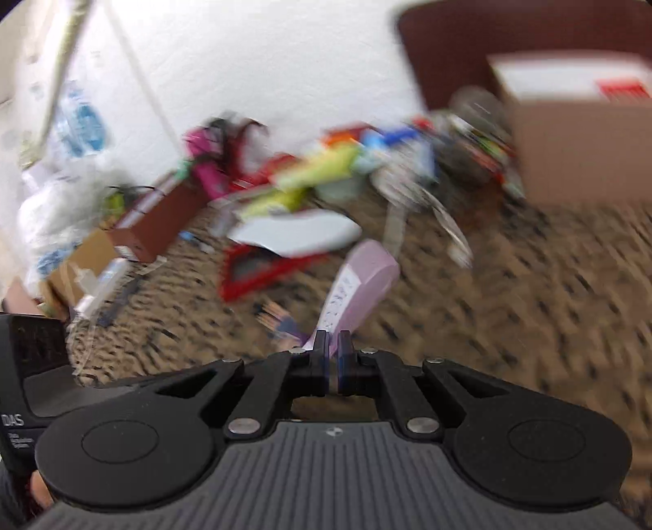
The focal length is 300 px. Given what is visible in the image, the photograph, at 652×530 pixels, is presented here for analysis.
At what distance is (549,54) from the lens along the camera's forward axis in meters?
0.305

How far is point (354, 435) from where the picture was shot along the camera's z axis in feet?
0.181

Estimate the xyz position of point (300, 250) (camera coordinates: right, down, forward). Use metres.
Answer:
(-0.039, -0.016, 0.341)

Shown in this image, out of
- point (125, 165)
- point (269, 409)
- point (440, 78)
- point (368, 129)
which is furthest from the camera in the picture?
point (125, 165)

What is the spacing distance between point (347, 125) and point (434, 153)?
29.6cm

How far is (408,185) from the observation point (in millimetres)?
330

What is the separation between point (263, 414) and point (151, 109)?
95.0 cm

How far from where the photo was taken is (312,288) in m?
0.319

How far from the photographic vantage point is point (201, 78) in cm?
58.1

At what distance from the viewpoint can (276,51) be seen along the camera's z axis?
1.627ft

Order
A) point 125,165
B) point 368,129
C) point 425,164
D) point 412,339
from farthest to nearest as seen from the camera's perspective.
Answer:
point 125,165 > point 368,129 > point 425,164 > point 412,339

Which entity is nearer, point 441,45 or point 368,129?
point 441,45

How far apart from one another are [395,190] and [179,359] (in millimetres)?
322

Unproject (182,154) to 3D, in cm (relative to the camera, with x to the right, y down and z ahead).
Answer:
(-44.7, -32.2, 77.5)

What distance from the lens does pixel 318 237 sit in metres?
0.347

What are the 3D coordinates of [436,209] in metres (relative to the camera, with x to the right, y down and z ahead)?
(0.111, -0.060, 0.320)

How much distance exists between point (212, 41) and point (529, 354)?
767mm

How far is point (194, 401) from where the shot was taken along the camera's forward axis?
0.061m

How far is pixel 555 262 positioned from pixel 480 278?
7.1 cm

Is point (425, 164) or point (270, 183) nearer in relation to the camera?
point (425, 164)

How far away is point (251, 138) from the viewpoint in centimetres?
66.6

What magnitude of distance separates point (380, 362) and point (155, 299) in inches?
19.58

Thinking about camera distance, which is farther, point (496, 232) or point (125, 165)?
point (125, 165)
